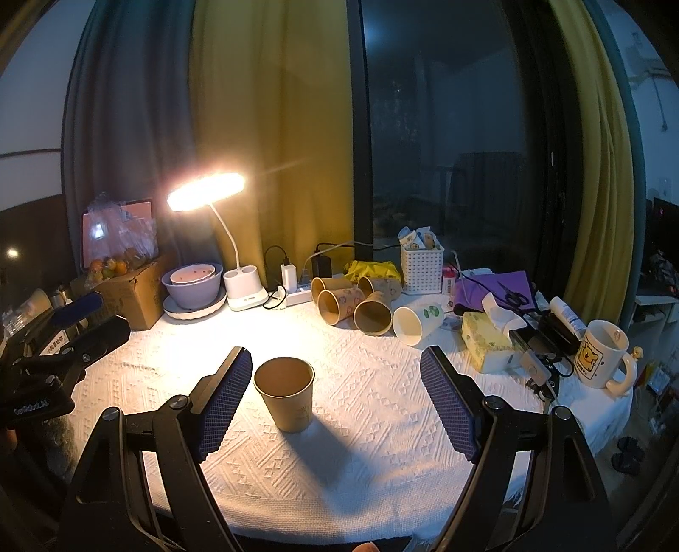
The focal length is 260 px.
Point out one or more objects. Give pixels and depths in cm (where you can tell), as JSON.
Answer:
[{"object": "cardboard box", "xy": [136, 292], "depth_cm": 44.9}, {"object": "mug", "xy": [601, 354]}, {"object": "white basket", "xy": [423, 267], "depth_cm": 60.3}, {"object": "white cup", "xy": [414, 323], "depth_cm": 43.1}, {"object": "lit desk lamp", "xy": [206, 192], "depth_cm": 42.9}, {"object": "tissue box", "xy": [488, 339], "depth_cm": 36.4}]

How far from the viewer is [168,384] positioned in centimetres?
34.7

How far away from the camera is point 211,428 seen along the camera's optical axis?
7.2 cm

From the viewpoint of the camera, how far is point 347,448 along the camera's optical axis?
264 millimetres

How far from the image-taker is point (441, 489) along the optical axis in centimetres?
19.8

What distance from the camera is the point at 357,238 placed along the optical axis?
26.94 inches

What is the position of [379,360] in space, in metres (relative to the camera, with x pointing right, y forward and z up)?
(0.070, 0.415, -0.133)

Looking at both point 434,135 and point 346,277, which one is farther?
point 434,135

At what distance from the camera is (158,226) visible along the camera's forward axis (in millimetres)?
590

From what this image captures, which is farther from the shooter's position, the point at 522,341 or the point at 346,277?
the point at 346,277

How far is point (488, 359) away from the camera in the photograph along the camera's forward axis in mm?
339

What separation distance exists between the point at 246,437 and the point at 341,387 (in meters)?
0.156

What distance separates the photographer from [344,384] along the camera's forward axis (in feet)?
1.215

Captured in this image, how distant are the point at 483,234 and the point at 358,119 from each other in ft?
2.387

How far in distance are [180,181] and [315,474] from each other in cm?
69.0

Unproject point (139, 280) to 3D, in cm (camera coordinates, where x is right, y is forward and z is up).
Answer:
(-44.0, 46.6, -0.1)

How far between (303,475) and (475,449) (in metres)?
0.249

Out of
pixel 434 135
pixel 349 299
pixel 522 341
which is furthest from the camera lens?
pixel 434 135
